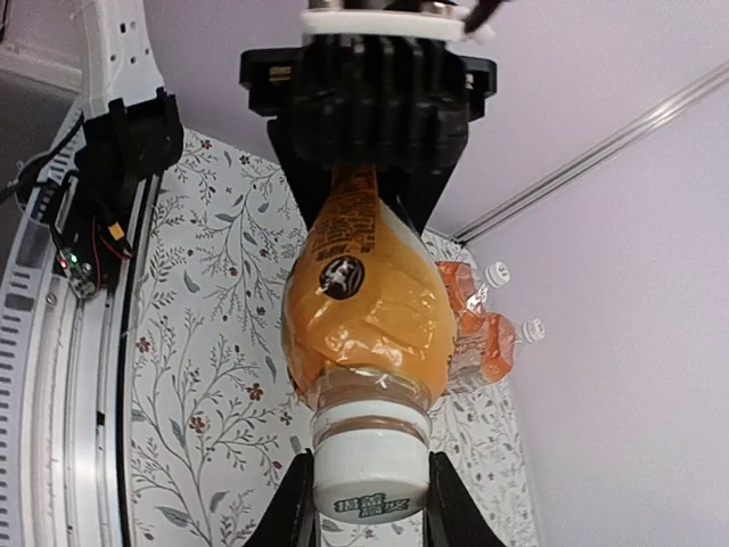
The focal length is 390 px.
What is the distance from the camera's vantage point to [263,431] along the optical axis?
0.377 metres

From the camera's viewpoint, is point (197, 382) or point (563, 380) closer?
point (197, 382)

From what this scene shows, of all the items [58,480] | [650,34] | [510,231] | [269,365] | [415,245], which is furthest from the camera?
[510,231]

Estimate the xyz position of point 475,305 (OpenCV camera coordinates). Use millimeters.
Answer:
(142, 45, 490)

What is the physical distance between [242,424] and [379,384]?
32.5 centimetres

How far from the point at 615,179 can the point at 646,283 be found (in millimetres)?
232

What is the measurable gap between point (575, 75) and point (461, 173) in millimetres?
301

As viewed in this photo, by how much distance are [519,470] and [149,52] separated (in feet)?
2.802

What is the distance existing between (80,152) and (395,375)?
0.338m

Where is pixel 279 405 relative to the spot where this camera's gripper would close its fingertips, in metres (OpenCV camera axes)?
(-0.097, 0.095, 0.311)

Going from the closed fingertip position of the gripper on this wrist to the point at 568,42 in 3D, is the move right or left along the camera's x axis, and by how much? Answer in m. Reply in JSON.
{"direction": "right", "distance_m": 0.319}

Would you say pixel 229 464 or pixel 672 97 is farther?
pixel 672 97

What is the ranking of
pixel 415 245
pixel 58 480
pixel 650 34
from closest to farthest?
pixel 415 245 < pixel 58 480 < pixel 650 34

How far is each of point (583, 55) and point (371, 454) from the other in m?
0.682

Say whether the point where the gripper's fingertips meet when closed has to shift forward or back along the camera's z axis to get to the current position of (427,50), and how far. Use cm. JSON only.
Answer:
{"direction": "back", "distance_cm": 3.2}

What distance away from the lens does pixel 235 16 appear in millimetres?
403

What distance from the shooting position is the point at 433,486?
7.9 cm

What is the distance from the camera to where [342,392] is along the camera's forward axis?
9.5cm

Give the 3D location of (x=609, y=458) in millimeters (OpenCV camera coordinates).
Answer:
(460, 352, 573)

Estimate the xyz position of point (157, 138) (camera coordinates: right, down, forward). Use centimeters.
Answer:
(-17.3, -11.0, 27.8)

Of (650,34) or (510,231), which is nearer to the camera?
(650,34)

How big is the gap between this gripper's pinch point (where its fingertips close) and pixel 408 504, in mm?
14

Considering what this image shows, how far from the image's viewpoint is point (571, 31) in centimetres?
46.2

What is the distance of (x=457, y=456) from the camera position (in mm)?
559

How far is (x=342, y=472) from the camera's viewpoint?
0.081 meters

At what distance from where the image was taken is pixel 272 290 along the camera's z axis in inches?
18.49

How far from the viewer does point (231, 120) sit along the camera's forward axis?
54.6cm
